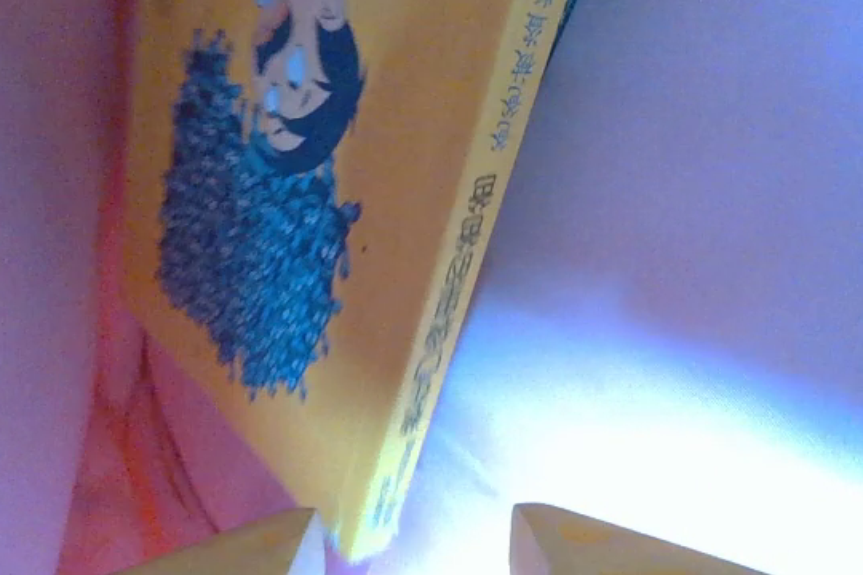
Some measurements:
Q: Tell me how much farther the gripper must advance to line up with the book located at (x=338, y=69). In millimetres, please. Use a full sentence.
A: The axial distance from the jaws to the book located at (x=338, y=69) is 75 millimetres.
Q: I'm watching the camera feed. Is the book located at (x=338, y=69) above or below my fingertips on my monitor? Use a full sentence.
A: The book located at (x=338, y=69) appears above the fingertips in the camera image.
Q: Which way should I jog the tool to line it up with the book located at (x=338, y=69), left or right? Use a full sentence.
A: With the gripper as reference, the book located at (x=338, y=69) sits to the left.
